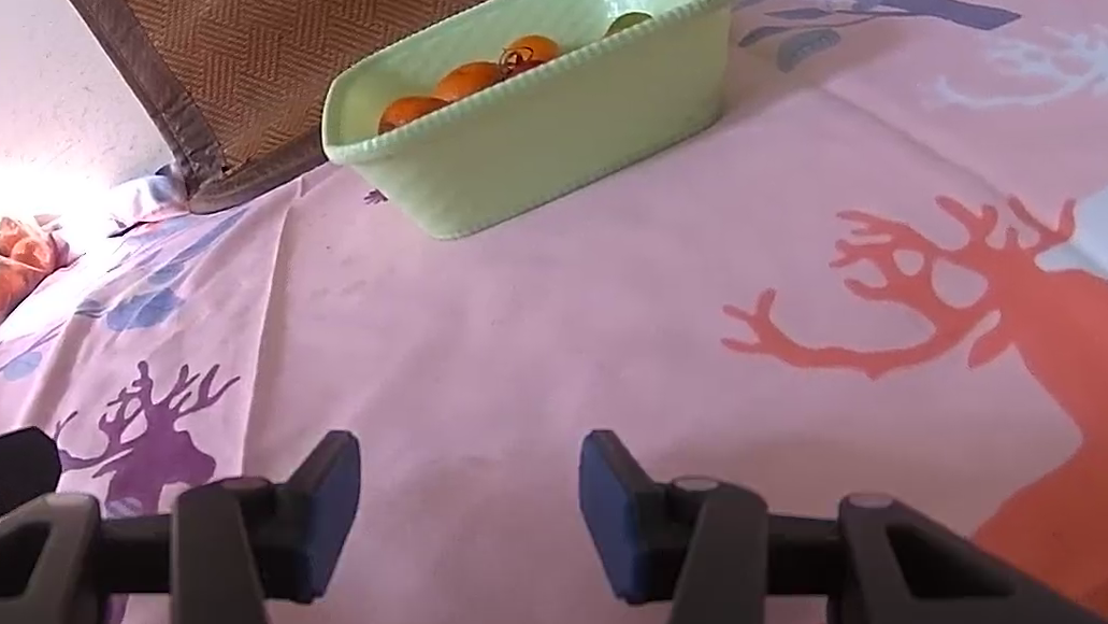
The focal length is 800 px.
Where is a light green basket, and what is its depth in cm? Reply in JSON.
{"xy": [503, 150], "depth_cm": 28.6}
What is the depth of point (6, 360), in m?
0.43
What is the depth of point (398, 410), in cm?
23.8
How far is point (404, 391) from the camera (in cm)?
24.5
